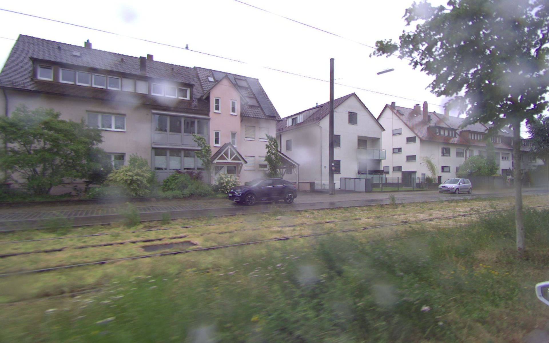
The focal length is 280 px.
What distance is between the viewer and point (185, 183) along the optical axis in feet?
65.2

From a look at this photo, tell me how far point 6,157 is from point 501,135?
6927 cm

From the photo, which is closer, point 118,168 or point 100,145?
point 118,168

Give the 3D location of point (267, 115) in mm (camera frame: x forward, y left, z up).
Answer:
(26533, 844, 5257)

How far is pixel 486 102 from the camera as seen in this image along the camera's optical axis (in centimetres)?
483

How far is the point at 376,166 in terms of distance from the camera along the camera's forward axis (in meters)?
36.0

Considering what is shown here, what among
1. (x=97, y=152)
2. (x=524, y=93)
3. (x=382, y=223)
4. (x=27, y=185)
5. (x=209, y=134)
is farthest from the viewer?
(x=209, y=134)

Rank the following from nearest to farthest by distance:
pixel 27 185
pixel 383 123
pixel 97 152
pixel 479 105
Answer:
pixel 479 105
pixel 27 185
pixel 97 152
pixel 383 123

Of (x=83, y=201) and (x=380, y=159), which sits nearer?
(x=83, y=201)

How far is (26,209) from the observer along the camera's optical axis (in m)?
12.5

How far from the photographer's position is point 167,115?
2200cm

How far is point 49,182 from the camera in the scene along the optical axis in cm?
1536

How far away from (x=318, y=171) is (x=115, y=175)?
1997 centimetres

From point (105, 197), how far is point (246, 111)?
1345 cm

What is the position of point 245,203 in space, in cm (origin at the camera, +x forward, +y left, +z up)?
(1581, 176, -164)

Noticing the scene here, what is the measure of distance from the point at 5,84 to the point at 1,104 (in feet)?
3.98

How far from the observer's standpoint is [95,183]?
20085mm

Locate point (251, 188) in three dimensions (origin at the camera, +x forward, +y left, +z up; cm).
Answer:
(1592, 143, -82)

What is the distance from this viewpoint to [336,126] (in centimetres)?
3214

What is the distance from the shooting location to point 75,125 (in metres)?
17.7

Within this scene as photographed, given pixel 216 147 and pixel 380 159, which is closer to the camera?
pixel 216 147

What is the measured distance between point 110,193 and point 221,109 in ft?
36.2

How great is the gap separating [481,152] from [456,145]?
3.36 m
